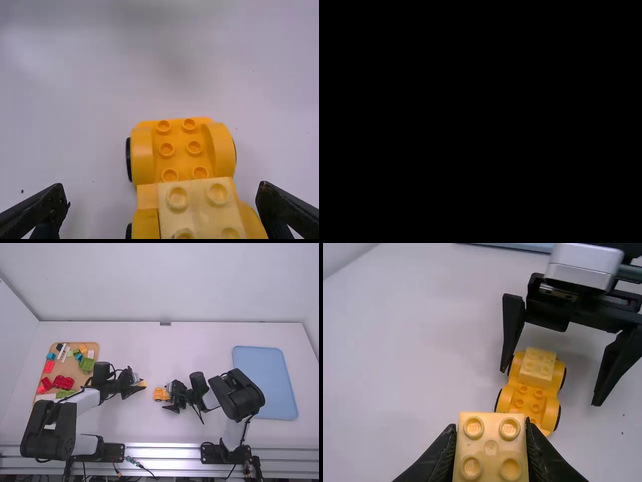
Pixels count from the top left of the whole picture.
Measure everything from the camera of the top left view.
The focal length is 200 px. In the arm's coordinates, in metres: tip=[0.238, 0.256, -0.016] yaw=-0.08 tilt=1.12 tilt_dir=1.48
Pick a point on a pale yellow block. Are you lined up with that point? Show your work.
Pale yellow block: at (199, 201)
Where the gripper would land if lowered vertically: (161, 193)
Offset right in the image ≈ 0.015 m
Offset up in the image ≈ -0.008 m
Image right, in the arm's axes = (cos(yaw), sin(yaw)) = (cos(-0.08), sin(-0.08)) = (0.997, -0.080)
Image up, in the arm's axes = (-sin(yaw), cos(yaw)) = (0.080, 0.997)
Move = offset right * image right + offset up * image up = 0.015 * (0.997, -0.080) + (-0.008) * (0.080, 0.997) = (0.014, -0.009) m
Goal = tip + move = (0.238, 0.256) + (0.014, -0.009) = (0.252, 0.247) m
Distance to move = sqrt(0.014^2 + (-0.009)^2) = 0.017 m
Lined up (within 0.02 m)? 0.017 < 0.02, so yes
